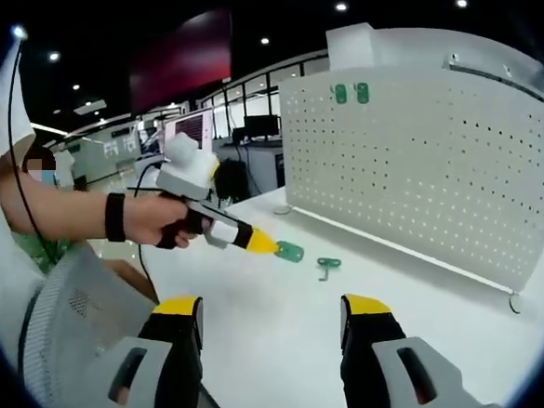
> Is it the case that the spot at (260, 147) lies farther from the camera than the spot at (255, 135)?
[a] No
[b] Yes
[a]
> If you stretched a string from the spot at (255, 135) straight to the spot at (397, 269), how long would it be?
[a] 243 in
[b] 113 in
[b]
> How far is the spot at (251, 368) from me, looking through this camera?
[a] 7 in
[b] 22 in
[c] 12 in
[a]
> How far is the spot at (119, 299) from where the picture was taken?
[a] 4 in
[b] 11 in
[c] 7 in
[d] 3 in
[c]
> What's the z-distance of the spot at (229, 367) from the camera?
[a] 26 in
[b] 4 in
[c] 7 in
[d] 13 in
[c]
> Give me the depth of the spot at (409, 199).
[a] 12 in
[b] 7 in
[a]
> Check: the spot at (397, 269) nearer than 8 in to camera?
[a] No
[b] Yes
[a]
